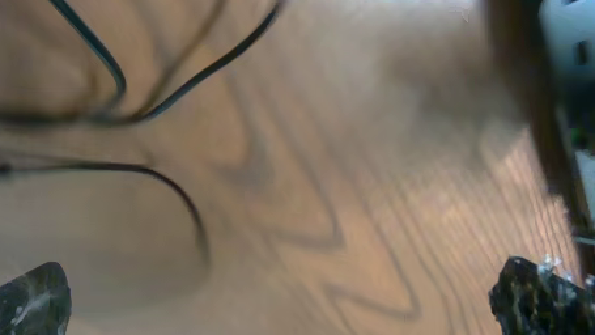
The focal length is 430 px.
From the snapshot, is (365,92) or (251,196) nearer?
(365,92)

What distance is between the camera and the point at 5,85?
8.99 inches

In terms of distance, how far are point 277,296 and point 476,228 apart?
0.559 feet

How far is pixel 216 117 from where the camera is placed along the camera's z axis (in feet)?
0.844

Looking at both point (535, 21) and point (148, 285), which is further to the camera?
point (148, 285)

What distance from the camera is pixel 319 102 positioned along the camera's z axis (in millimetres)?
261

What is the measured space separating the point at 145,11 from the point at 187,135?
7.8 cm

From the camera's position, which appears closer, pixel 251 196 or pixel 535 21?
pixel 535 21

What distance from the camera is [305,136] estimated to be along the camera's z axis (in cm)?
27.4

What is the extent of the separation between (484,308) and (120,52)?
1.251ft

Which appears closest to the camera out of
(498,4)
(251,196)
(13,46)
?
(13,46)

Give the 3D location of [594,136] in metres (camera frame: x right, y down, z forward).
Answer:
(0.177, -0.019, 0.261)

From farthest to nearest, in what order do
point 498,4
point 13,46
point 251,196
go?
1. point 251,196
2. point 498,4
3. point 13,46

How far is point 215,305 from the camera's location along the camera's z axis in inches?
14.17

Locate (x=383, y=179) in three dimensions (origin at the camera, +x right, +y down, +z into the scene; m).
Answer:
(0.060, 0.008, 0.303)

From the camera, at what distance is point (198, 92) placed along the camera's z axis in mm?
246

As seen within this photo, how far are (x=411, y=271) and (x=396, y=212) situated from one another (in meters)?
0.071

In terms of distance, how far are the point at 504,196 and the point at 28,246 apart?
0.353 meters

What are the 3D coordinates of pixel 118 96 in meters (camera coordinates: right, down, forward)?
(-0.105, -0.042, 0.241)

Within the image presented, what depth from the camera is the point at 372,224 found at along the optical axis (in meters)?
0.327

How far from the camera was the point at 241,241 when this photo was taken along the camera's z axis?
32.1cm

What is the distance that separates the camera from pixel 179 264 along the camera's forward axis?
32.8cm

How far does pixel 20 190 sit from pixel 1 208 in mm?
22
